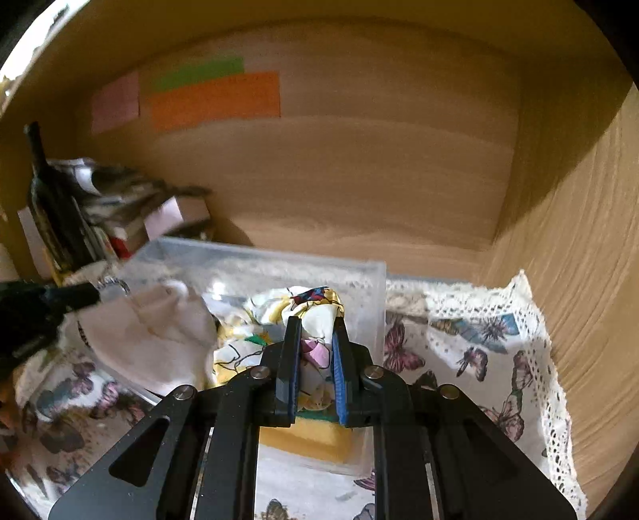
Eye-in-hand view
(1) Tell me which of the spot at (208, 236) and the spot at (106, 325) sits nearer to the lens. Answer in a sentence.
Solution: Of the spot at (208, 236) and the spot at (106, 325), the shallower in depth is the spot at (106, 325).
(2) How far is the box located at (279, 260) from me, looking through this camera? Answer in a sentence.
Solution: The z-distance from the camera to the box located at (279, 260) is 0.219 m.
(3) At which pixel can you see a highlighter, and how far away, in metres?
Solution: No highlighter in view, so I can't say.
